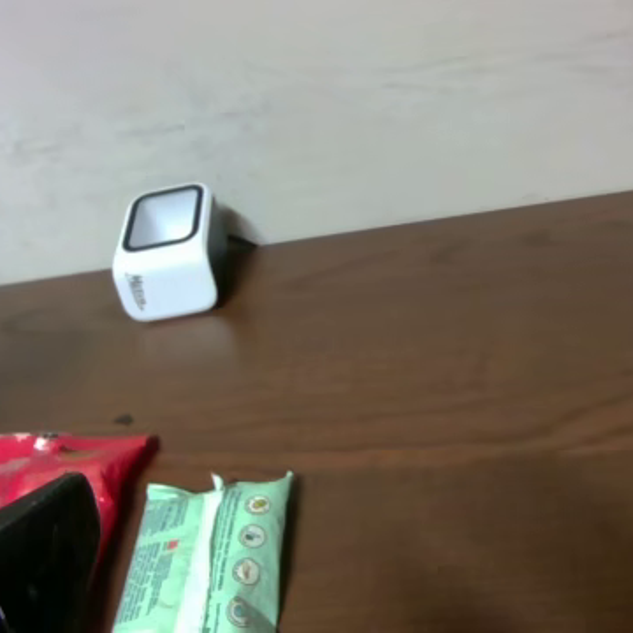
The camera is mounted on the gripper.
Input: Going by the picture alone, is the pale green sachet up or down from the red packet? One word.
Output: Down
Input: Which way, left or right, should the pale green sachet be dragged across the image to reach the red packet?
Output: Left
